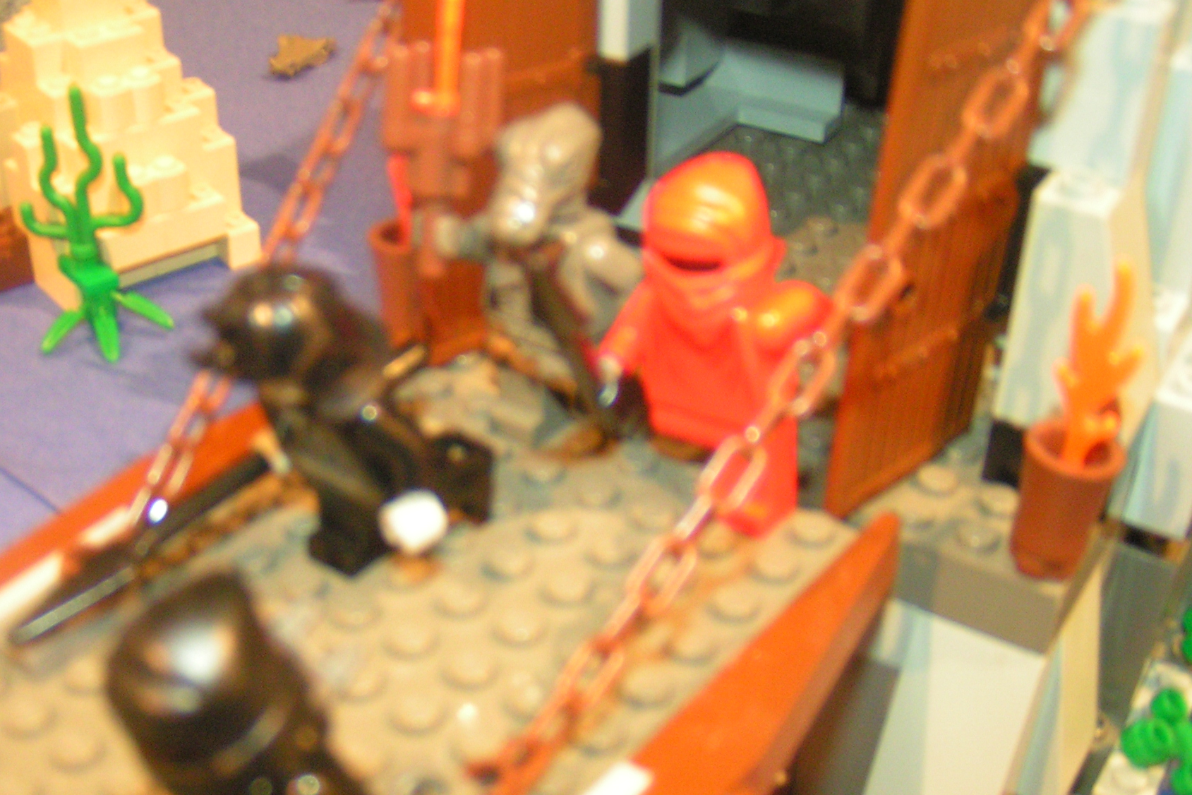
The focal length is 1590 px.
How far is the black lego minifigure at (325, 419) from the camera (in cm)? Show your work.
Edges: (229, 289), (385, 551)
Physical size ≈ 3.2 cm
Size in pixels = √((385 - 229)² + (551 - 289)²) = 305 px
Distance from the camera = focal length · physical size / size in pixels = 1590 · 3.2 / 305 = 16.7 cm
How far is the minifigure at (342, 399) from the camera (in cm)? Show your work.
Edges: (227, 291), (384, 552)
Physical size ≈ 3.2 cm
Size in pixels = √((384 - 227)² + (552 - 291)²) = 305 px
Distance from the camera = focal length · physical size / size in pixels = 1590 · 3.2 / 305 = 16.7 cm
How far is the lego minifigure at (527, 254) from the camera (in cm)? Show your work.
Edges: (504, 128), (591, 411)
Physical size ≈ 3.7 cm
Size in pixels = √((591 - 504)² + (411 - 128)²) = 296 px
Distance from the camera = focal length · physical size / size in pixels = 1590 · 3.7 / 296 = 19.9 cm
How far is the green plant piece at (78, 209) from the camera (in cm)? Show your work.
Edges: (50, 129), (109, 360)
Physical size ≈ 5.3 cm
Size in pixels = √((109 - 50)² + (360 - 129)²) = 238 px
Distance from the camera = focal length · physical size / size in pixels = 1590 · 5.3 / 238 = 35.4 cm
